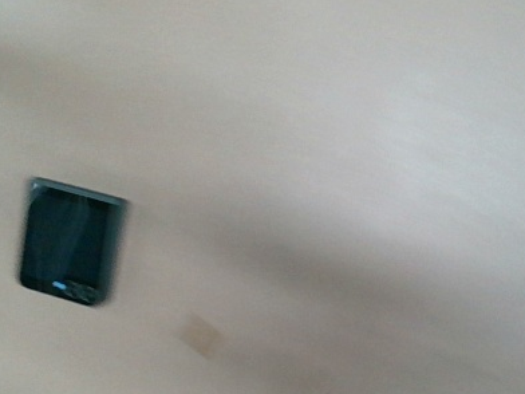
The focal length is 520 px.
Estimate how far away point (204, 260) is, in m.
0.379
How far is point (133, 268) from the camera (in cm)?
38.9
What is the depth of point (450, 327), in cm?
36.0
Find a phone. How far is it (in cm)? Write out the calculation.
Position in the image: (72, 228)
Opposite edges: (58, 297), (79, 187)
Apparent size = √((79 - 58)² + (297 - 187)²) = 112 px
Physical size ≈ 8.5 cm
Depth = focal length · physical size / apparent size = 520 · 8.5 / 112 = 39.5 cm
